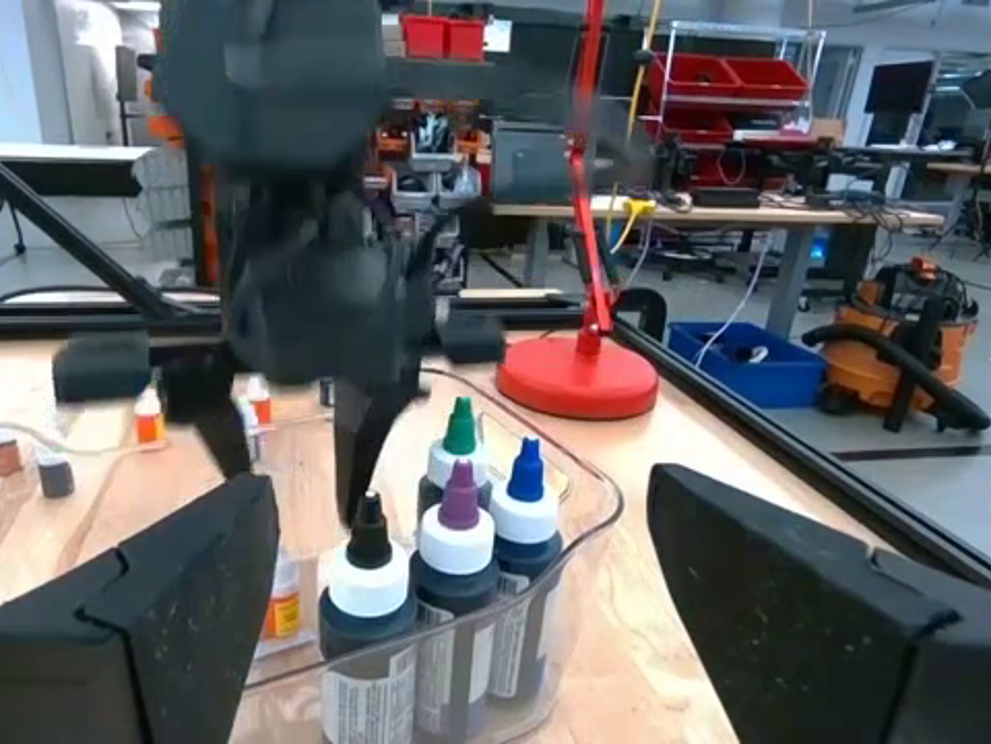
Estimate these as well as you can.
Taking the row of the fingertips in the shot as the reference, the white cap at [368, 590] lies below it.
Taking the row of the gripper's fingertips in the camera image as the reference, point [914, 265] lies above it.
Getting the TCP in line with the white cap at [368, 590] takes 2.2 cm left and 8.9 cm down.
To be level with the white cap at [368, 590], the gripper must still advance 8.6 cm.
